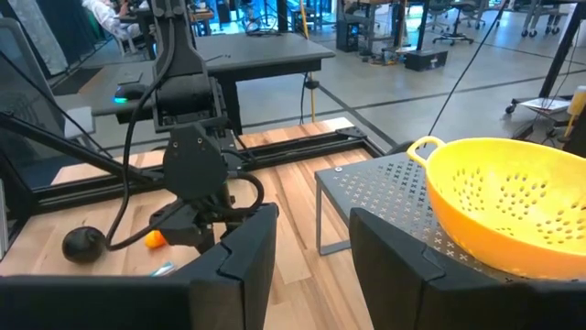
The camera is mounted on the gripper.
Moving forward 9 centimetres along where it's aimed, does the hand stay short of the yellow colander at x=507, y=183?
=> yes
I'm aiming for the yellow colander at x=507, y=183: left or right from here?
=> right
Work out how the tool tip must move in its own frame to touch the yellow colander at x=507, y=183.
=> right 21.1 centimetres, down 6.6 centimetres, forward 18.1 centimetres
